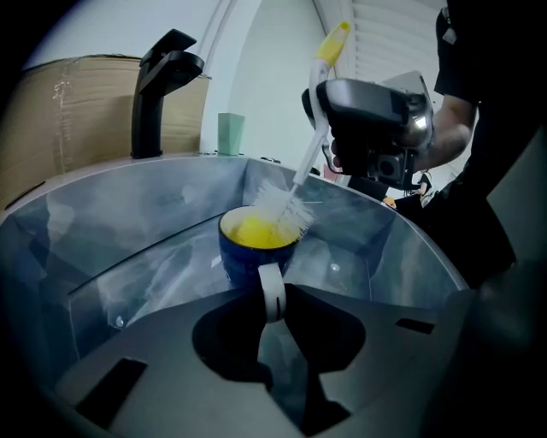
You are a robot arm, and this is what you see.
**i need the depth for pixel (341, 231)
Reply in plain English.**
The distance between the lens and pixel (341, 231) is 253 millimetres.

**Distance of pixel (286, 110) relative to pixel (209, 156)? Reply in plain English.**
Taking depth into account, pixel (209, 156) and pixel (286, 110) are 1139 millimetres apart.

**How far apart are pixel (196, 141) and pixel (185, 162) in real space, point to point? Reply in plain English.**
Pixel (196, 141) and pixel (185, 162) sit about 185 millimetres from each other.

